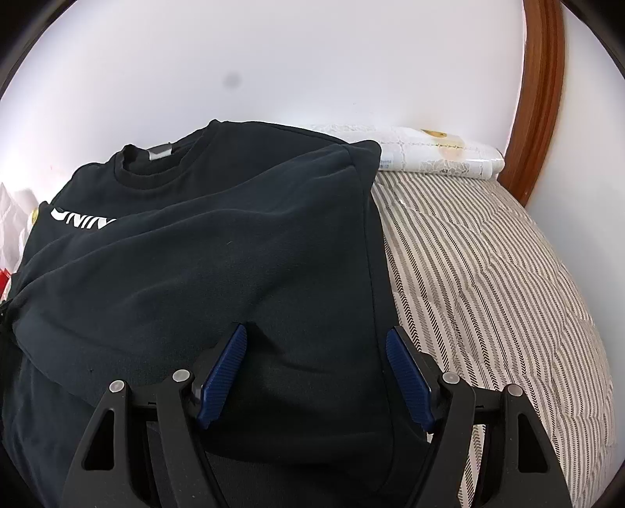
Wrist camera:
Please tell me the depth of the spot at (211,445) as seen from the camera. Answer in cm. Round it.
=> Roughly 7 cm
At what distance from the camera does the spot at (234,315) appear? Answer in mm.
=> Roughly 110 mm
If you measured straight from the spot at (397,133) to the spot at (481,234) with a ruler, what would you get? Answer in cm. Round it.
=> Roughly 16 cm
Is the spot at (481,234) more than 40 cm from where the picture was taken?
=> No
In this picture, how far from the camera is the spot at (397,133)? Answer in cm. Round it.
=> Roughly 25 cm
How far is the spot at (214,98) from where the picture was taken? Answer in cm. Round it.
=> Roughly 23 cm
